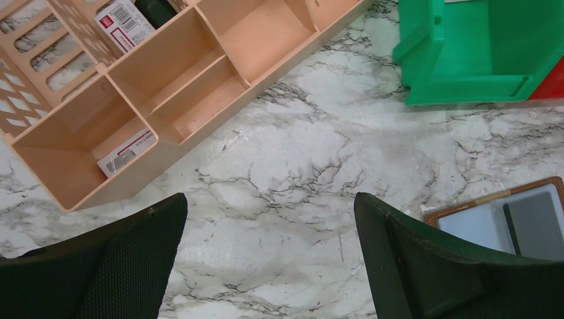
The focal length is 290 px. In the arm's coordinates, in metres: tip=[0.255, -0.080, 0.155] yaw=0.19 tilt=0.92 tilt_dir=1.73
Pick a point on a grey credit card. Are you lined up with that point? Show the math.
Grey credit card: at (529, 212)
Where the gripper would land if lowered vertically: (269, 187)
Offset right in the image ≈ 0.270 m
Offset up in the image ≈ -0.025 m
Image right, in the arm's axes = (cos(yaw), sin(yaw)) = (cos(0.19), sin(0.19)) = (0.982, 0.189)
Image up, in the arm's axes = (-sin(yaw), cos(yaw)) = (-0.189, 0.982)
Move = offset right × image right + offset up × image up = 0.270 × (0.982, 0.189) + (-0.025) × (-0.189, 0.982) = (0.270, 0.026) m
New position = tip + move = (0.255, -0.080) + (0.270, 0.026) = (0.525, -0.054) m
Length of the move = √(0.270² + 0.026²) = 0.271 m
Lined up (within 0.02 m)? 0.271 ≥ 0.02, so no
